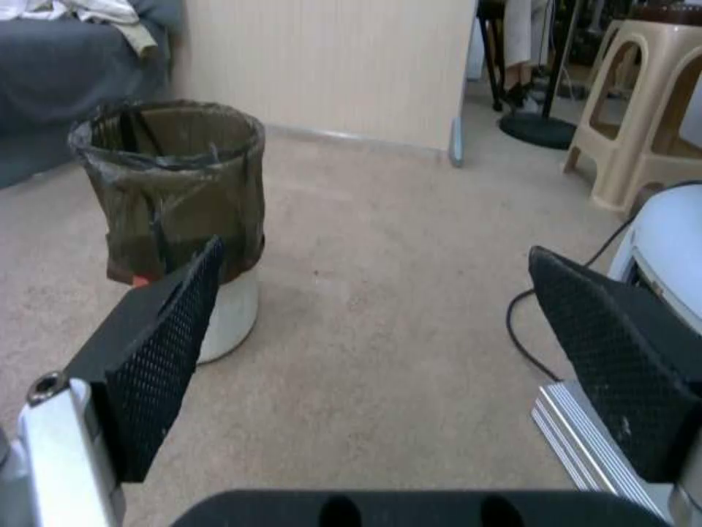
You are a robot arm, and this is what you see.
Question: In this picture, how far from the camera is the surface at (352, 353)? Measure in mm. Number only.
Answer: 571

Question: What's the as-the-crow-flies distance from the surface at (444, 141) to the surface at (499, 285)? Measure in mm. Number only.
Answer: 751

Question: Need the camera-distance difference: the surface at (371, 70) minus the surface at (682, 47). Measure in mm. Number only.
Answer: 407

